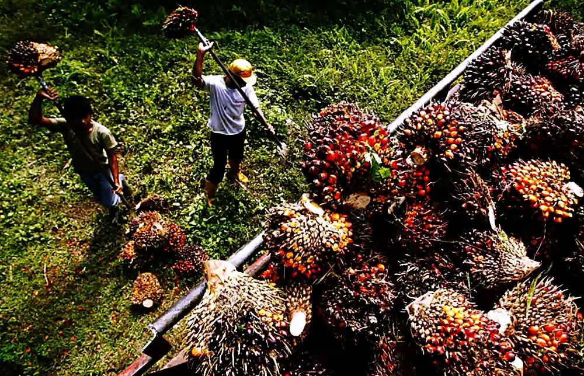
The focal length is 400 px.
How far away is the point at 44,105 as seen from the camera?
5.57 m

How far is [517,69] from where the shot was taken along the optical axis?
9.61ft

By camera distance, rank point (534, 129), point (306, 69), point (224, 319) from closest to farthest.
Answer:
1. point (224, 319)
2. point (534, 129)
3. point (306, 69)

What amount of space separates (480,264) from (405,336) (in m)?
0.55

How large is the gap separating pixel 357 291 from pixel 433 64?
5646 mm

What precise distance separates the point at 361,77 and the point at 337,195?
4747mm

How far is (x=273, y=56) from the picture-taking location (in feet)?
21.4

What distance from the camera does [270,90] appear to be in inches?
239

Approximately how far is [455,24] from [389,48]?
143cm

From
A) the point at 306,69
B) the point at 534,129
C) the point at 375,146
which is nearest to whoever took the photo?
the point at 375,146

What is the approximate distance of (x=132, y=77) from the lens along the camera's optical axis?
6.07 meters

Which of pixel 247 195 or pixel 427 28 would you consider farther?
pixel 427 28

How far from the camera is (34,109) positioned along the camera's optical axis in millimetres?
3559

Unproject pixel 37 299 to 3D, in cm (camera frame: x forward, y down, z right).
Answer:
(418, 116, -265)

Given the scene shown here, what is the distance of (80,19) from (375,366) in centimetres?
709

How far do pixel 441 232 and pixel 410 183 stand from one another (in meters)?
0.31

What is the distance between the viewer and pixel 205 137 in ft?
18.1

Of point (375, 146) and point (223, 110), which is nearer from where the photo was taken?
point (375, 146)

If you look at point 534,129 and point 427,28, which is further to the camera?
point 427,28

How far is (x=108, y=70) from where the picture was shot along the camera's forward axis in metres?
6.03

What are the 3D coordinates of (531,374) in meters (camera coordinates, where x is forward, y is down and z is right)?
(1.88, 0.87, 1.12)

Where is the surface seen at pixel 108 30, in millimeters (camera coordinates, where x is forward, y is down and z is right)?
(6598, -2582, -3013)

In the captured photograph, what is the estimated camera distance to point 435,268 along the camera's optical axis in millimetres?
2078
